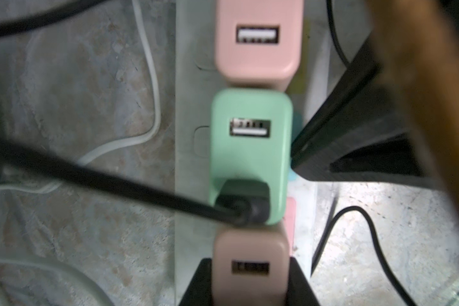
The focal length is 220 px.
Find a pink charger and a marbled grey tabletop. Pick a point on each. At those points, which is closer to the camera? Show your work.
Pink charger: at (250, 286), depth ≈ 6.9 cm
Marbled grey tabletop: at (77, 83), depth ≈ 14.0 cm
Compare the depths: 6.9 < 14.0
Closer to the camera: pink charger
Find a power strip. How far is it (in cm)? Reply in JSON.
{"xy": [185, 50], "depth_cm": 10.8}
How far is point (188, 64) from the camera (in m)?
0.108
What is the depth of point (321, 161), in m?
0.092
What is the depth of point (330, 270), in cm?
15.0
